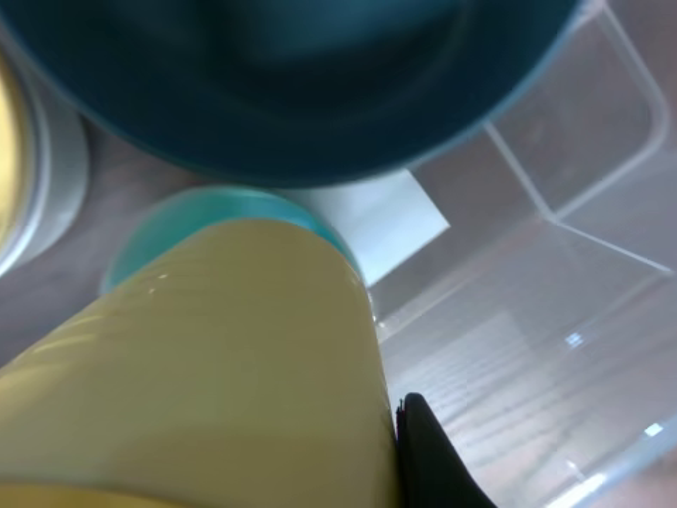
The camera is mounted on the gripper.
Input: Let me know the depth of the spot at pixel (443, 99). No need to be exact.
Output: 15 centimeters
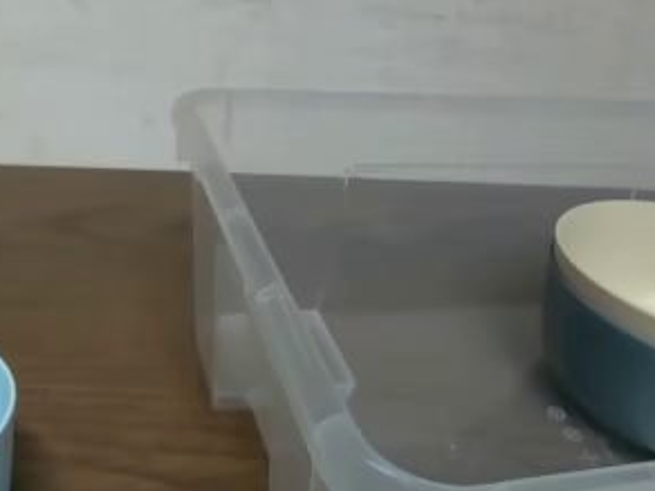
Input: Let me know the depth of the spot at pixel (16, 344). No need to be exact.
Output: 38 centimeters
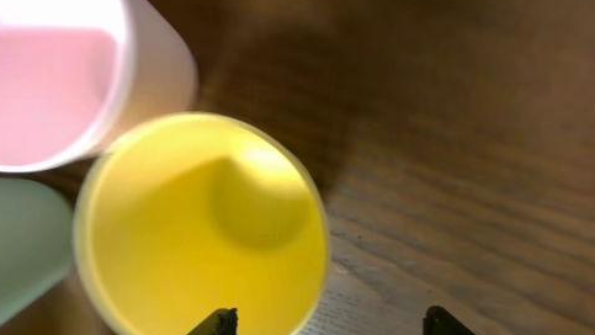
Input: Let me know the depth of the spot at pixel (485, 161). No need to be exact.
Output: 19 centimeters
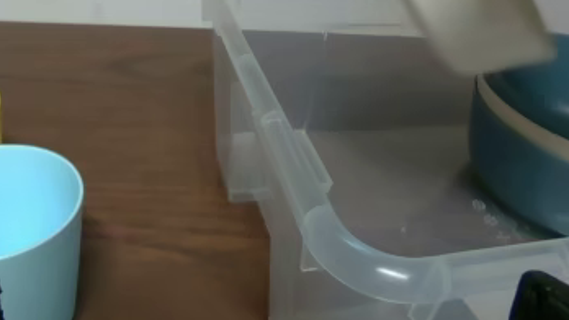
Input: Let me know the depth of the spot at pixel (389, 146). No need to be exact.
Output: 45 centimeters
